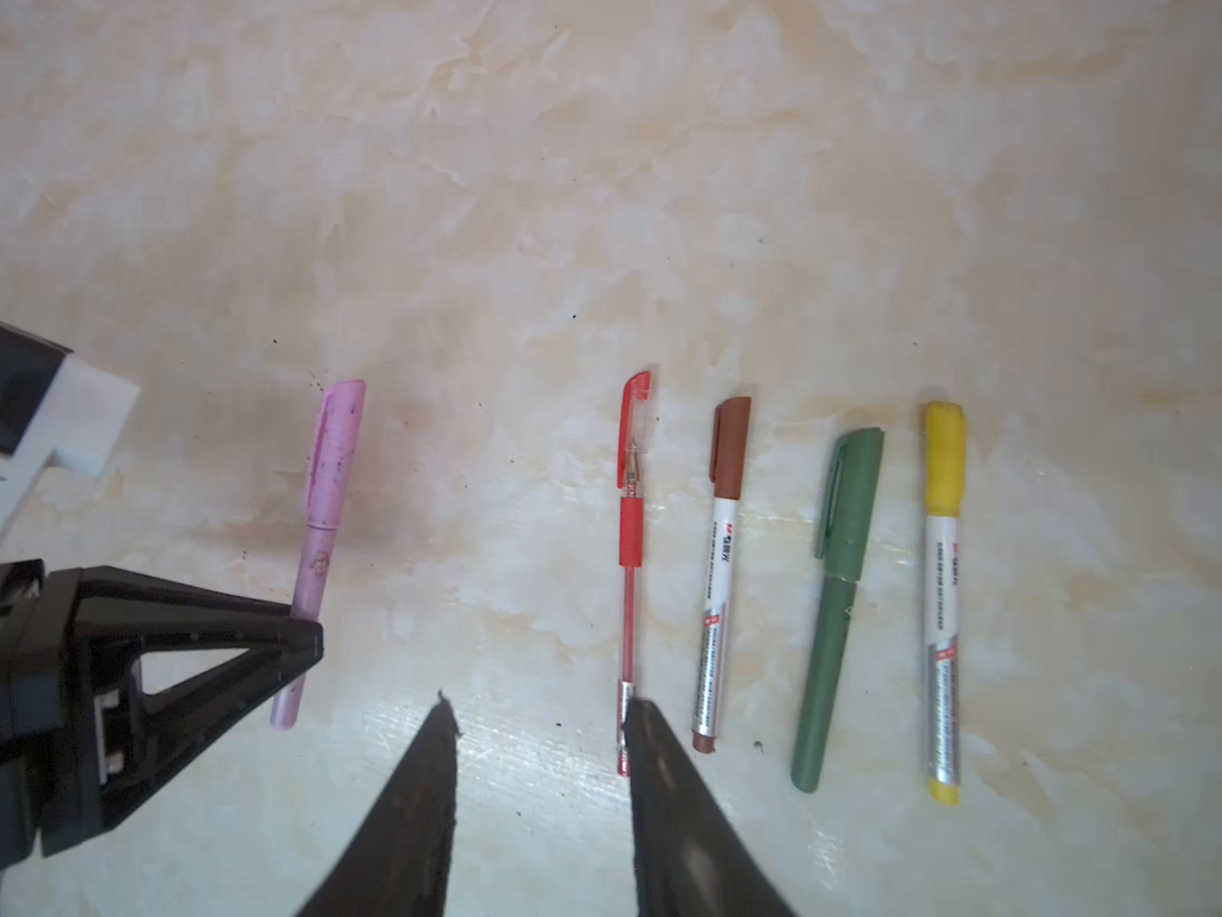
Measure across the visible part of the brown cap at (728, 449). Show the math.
Actual span ≈ 4.1 cm
Endpoints: (723, 497), (734, 397)
Span in pixels = sqrt((734 - 723)^2 + (497 - 397)^2) = 101 px
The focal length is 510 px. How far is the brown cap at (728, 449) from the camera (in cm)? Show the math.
Distance from the camera = focal length * actual span / span in pixels = 510 * 4.1 / 101 = 20.7 cm
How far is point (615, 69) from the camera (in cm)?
26.2
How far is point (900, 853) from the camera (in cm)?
20.1
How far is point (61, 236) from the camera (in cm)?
36.4
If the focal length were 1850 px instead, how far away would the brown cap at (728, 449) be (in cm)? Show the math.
Distance from the camera = focal length * actual span / span in pixels = 1850 * 4.1 / 101 = 75.1 cm
